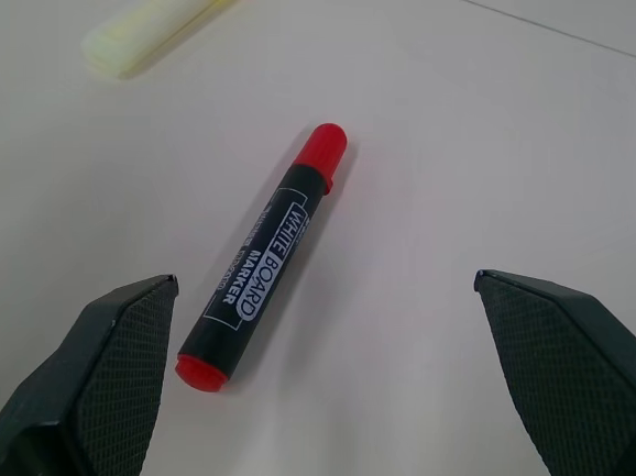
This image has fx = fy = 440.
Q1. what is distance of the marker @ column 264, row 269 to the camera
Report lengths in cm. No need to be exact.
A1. 16 cm, roughly.

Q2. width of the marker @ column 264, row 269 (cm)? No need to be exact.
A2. Something like 2 cm.

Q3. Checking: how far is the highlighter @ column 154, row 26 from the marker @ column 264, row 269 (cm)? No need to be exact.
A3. Close to 17 cm.

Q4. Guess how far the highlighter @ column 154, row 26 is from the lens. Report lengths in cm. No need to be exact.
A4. Around 24 cm.

